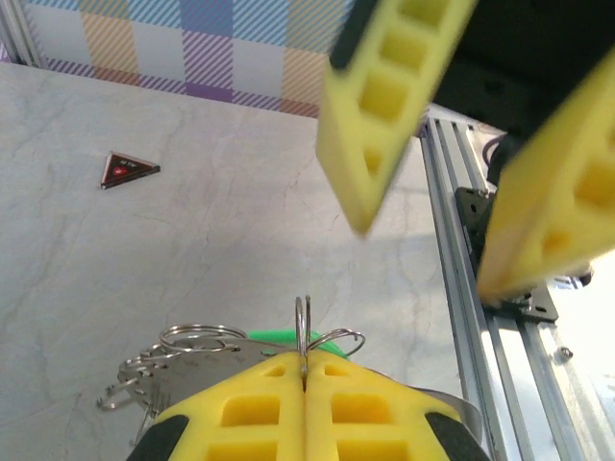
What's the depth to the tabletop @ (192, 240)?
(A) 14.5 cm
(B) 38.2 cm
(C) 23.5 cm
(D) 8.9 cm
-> (B) 38.2 cm
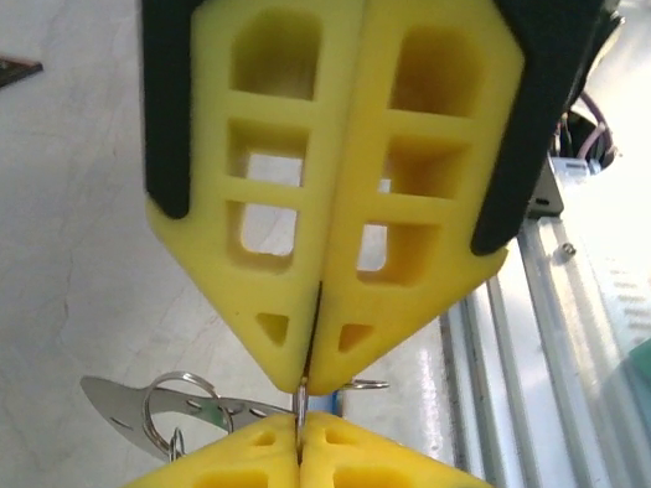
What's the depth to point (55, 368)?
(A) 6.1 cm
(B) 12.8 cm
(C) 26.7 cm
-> (C) 26.7 cm
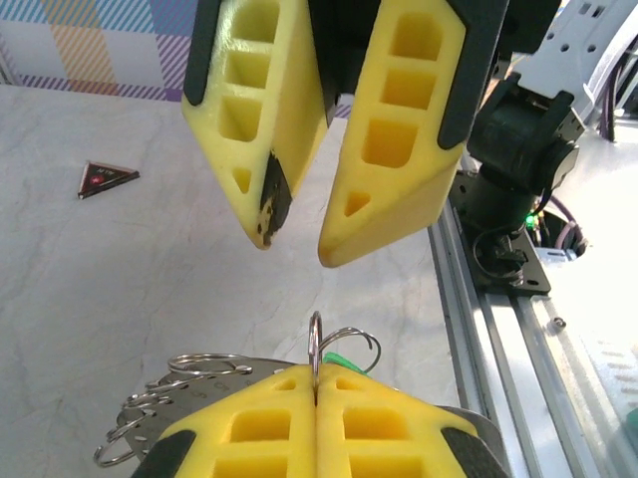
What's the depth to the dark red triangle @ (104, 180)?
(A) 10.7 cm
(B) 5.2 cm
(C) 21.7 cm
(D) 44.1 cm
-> (D) 44.1 cm
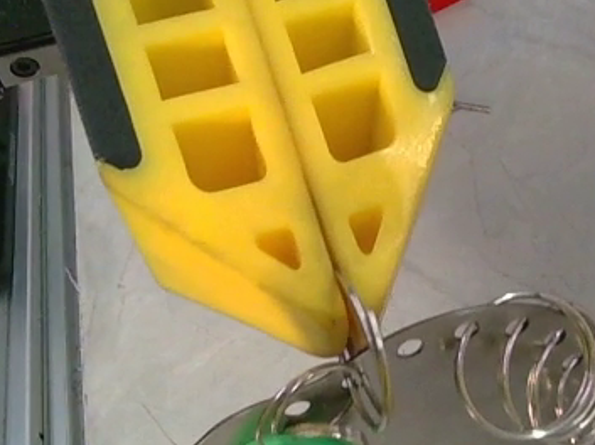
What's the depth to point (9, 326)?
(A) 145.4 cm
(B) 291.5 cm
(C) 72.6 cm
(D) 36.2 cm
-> (D) 36.2 cm
